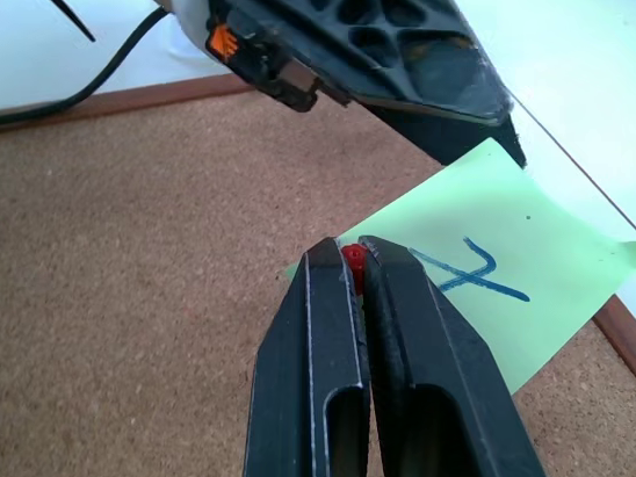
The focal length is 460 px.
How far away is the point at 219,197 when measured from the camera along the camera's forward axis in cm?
23.3

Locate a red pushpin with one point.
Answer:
[353,260]

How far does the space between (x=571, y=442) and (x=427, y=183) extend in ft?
0.43

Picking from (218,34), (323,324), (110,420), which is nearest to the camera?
(323,324)

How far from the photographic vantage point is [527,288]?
0.347ft

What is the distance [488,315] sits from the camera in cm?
10.2

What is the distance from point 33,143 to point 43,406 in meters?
0.15

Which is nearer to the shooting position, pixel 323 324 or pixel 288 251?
pixel 323 324

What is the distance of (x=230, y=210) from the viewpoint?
22.9cm

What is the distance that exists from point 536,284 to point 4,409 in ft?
0.61

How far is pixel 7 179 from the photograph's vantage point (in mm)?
230

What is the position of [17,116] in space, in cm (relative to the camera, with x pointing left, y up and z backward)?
(17.1, 6.9, -25.3)

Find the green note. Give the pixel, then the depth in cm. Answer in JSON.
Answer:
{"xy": [496, 286], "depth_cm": 10.6}

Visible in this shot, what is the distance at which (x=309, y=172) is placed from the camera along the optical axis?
249 millimetres

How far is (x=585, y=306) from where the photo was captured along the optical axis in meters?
0.10

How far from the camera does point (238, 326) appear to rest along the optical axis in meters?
0.19

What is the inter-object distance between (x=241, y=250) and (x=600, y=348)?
0.543 ft

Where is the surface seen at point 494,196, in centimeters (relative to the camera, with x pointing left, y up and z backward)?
(-4.5, 1.1, -11.7)

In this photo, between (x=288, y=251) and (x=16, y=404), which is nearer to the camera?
(x=16, y=404)
